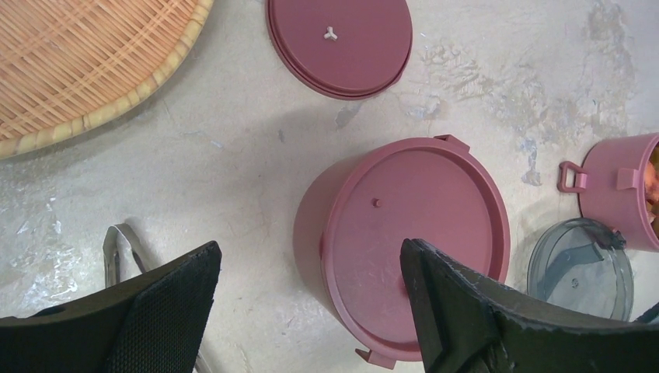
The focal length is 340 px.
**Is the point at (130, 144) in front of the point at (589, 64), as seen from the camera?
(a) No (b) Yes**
b

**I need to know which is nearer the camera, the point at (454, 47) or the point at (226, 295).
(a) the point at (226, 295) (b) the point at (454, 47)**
a

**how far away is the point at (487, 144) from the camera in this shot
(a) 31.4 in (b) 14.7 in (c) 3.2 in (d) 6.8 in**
b

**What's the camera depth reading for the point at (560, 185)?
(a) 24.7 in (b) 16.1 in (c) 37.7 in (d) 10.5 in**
b

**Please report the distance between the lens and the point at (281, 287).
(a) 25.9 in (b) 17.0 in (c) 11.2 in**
c

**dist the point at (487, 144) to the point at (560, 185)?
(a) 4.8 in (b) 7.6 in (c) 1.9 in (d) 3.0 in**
a

